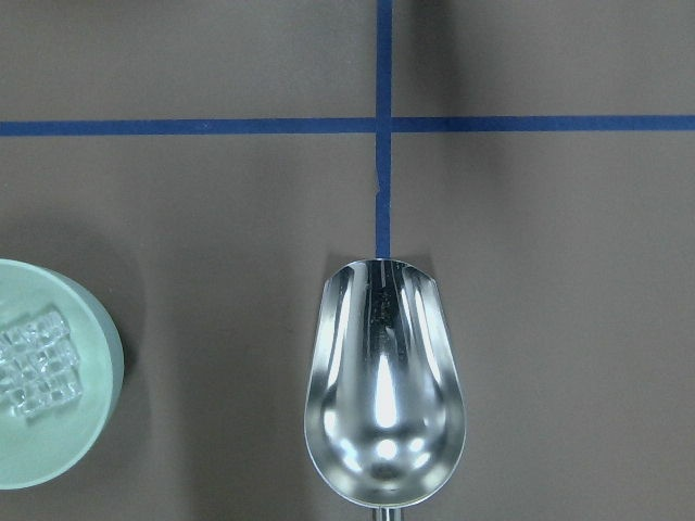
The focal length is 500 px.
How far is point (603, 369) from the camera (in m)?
0.336
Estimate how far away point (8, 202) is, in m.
0.343
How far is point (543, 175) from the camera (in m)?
0.332
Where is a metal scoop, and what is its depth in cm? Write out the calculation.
Position in the image: (384, 415)
Endpoints: (308, 390), (460, 390)
Apparent span = 460 − 308 = 152 px
True span ≈ 9.7 cm
Depth = focal length × true span ÷ apparent span = 500 × 9.7 ÷ 152 = 31.9 cm
